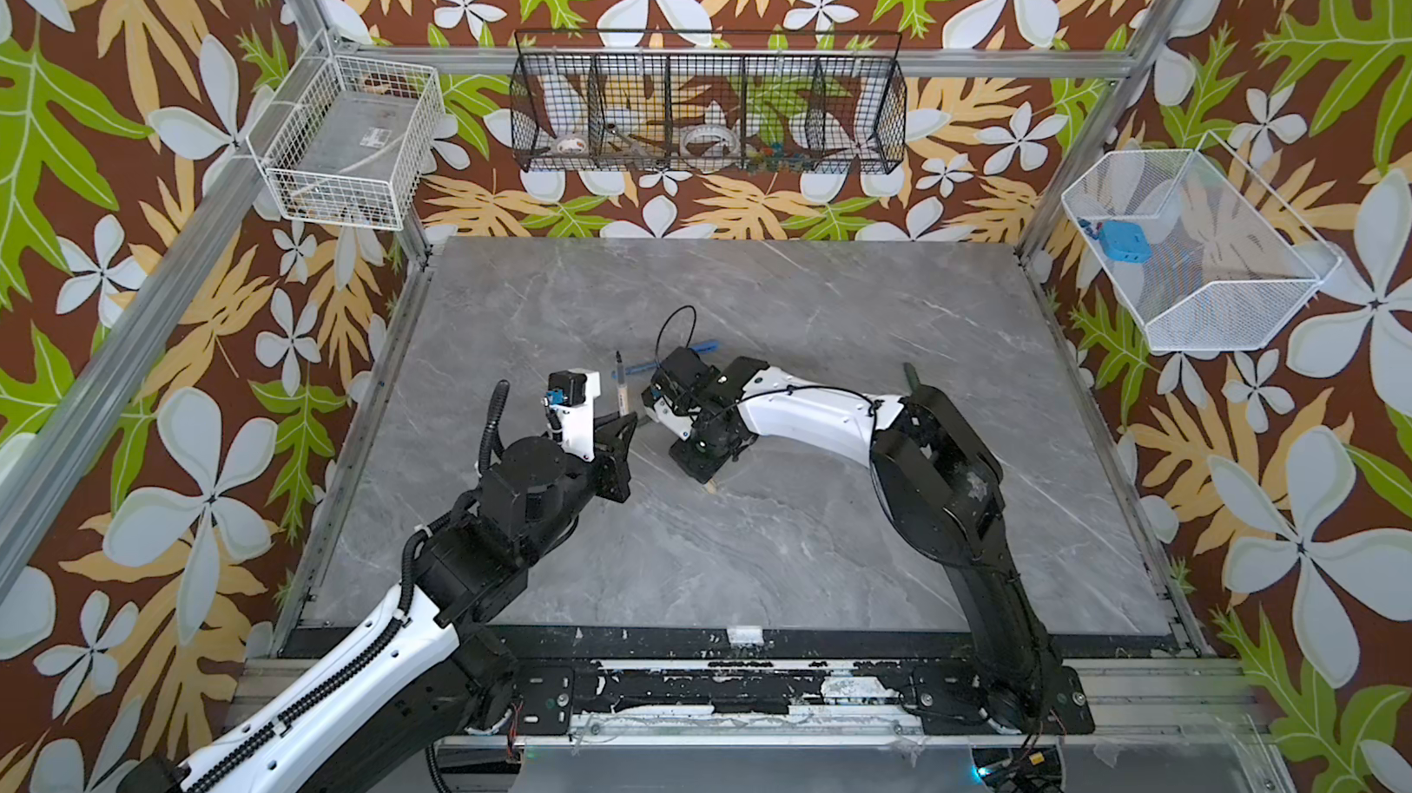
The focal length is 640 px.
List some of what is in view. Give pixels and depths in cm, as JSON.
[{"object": "blue object in basket", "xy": [1125, 241], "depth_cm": 86.9}, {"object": "black base rail", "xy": [569, 681], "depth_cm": 76.6}, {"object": "white mesh basket", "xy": [1157, 221], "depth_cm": 90.3}]
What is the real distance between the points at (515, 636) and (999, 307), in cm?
95.2
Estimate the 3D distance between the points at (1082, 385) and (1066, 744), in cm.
57.4
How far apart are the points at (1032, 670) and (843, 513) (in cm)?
30.7
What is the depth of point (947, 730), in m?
0.730
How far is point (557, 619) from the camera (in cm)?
81.8
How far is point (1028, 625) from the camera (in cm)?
62.4
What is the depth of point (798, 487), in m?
0.926
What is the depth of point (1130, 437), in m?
0.986
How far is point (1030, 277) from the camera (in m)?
1.251
